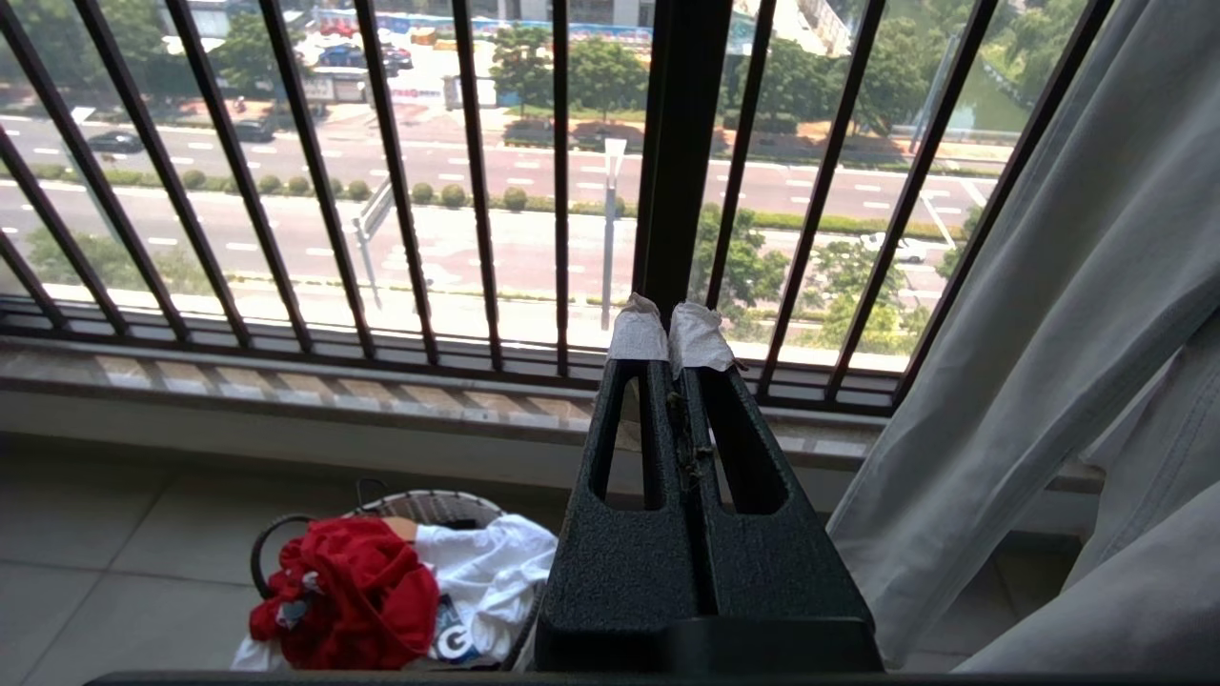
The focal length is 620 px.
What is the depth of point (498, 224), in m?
1.02
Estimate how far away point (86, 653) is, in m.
1.11
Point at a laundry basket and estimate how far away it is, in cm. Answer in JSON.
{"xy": [438, 508], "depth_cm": 98.4}
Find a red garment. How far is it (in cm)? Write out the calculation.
Position in the image: (366, 625)
Edges: (274, 593), (437, 593)
Size in pixels = 437 - 274 = 163 px
Real size: about 19.9 cm
Depth = focal length * real size / size in pixels = 620 * 19.9 / 163 = 75.7 cm
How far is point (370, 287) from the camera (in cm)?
114.4
